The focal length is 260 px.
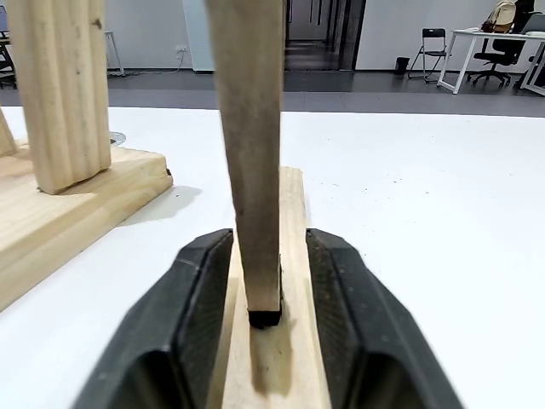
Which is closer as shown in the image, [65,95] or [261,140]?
[261,140]

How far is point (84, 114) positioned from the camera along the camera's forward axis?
5.37 inches

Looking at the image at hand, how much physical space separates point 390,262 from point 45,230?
0.17 meters

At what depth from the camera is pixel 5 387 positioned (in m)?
0.08

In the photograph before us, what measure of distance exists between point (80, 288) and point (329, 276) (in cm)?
11.4

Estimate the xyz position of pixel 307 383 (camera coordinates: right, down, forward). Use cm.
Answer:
(1.2, 5.3, 8.3)

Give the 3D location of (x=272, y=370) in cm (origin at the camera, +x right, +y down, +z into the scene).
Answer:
(0.0, 5.1, 8.7)

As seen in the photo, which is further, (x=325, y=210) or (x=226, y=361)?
(x=325, y=210)

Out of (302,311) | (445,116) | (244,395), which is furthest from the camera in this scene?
(445,116)

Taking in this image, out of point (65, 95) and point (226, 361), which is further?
point (65, 95)

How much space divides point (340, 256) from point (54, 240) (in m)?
0.14

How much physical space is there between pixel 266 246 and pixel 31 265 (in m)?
0.12

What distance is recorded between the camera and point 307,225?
155 millimetres

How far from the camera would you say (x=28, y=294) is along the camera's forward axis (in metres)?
0.12

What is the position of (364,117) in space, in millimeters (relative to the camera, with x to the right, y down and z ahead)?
(113, -124, 314)

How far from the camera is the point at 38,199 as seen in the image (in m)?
0.14

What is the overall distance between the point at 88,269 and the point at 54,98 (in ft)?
0.27

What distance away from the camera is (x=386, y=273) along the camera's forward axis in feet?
0.41

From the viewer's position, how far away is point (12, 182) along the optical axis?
0.518ft

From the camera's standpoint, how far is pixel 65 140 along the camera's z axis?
0.14 meters

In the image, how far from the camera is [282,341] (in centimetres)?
9.6

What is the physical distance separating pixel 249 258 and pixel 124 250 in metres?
0.09

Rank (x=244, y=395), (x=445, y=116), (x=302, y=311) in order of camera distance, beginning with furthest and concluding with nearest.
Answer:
(x=445, y=116) > (x=302, y=311) > (x=244, y=395)
